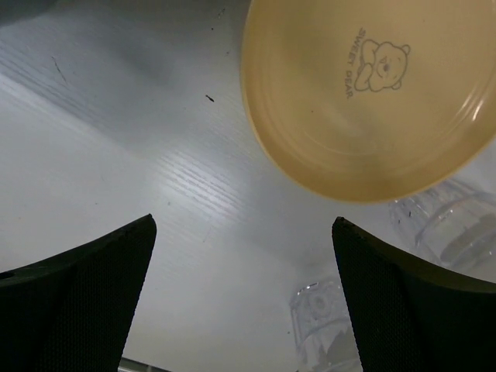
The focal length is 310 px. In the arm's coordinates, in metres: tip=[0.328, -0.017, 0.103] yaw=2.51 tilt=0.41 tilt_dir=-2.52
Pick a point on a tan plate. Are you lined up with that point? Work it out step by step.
Tan plate: pixel (369, 93)
Going straight down, the gripper lands at: (231, 153)
Error right in the image: about 0.100 m
Error up in the image: about 0.043 m
Image right, in the arm's axes = (cos(yaw), sin(yaw)) = (cos(2.51), sin(2.51)) = (-0.807, 0.590)
Image up, in the arm's axes = (-sin(yaw), cos(yaw)) = (-0.590, -0.807)
Move = error right * image right + error up * image up = 0.100 * (-0.807, 0.590) + 0.043 * (-0.590, -0.807) = (-0.106, 0.024) m
Goal = tip + move = (0.328, -0.017) + (-0.106, 0.024) = (0.222, 0.007) m
Length of the move = sqrt((-0.106)^2 + 0.024^2) = 0.109 m
Lined up (within 0.02 m)? 0.109 >= 0.02, so no
